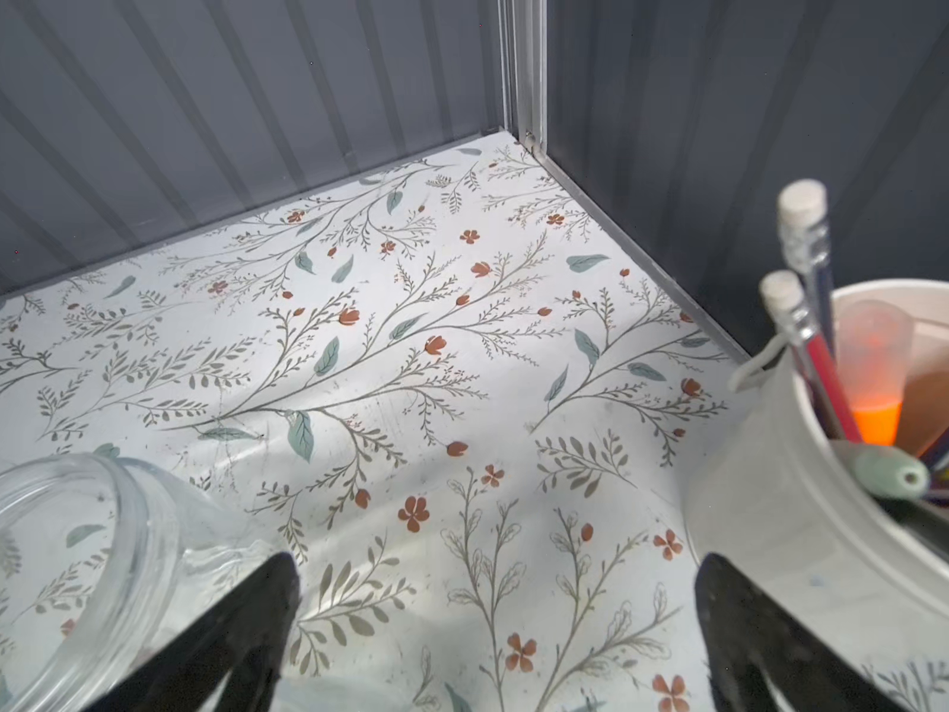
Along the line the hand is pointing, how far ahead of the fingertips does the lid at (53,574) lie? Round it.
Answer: 3 in.
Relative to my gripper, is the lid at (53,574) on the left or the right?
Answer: Left.
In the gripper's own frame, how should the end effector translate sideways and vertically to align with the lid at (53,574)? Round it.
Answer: Left 9 in / down 4 in.
